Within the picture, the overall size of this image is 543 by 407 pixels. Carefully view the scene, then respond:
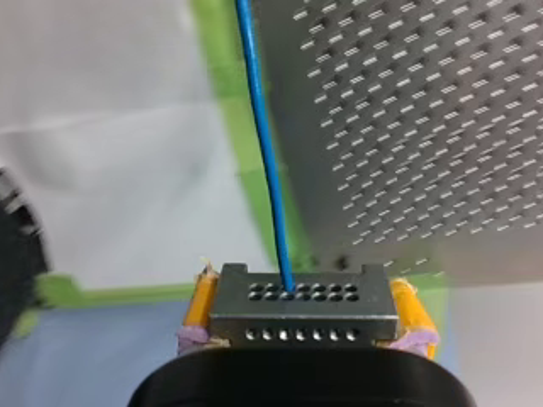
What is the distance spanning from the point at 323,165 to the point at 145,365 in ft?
1.354

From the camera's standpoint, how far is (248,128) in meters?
0.406

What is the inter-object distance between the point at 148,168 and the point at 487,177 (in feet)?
0.937

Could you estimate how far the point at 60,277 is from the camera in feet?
1.952

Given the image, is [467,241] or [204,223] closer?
[467,241]

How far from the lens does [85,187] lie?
505 millimetres

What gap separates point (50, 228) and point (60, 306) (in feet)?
0.385

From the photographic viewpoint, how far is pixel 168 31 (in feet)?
1.236

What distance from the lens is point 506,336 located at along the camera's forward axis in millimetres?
688

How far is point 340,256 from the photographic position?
1.533 ft

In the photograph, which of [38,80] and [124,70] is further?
[38,80]

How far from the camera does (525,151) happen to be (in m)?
0.364

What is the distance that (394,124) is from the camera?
37.6 cm

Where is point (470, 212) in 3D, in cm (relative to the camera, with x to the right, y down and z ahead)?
(16.1, 0.8, 40.6)

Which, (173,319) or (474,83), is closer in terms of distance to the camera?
(474,83)

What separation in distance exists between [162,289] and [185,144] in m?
0.200

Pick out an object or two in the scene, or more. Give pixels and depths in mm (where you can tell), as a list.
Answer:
- connector (301, 314)
- blue cable (263, 128)
- bench (486, 128): 362 mm

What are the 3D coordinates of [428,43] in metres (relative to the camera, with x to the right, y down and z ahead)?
(0.103, -0.105, 0.334)
